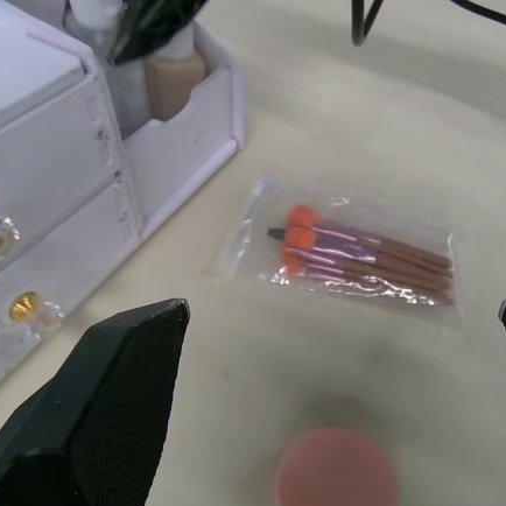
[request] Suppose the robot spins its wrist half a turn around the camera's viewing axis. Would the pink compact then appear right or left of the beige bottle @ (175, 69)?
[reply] left
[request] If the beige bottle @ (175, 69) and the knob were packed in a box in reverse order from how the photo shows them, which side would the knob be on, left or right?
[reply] right
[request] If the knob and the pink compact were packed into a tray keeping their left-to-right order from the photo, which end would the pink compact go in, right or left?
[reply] right
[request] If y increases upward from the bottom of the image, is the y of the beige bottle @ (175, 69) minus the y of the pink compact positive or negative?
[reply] positive
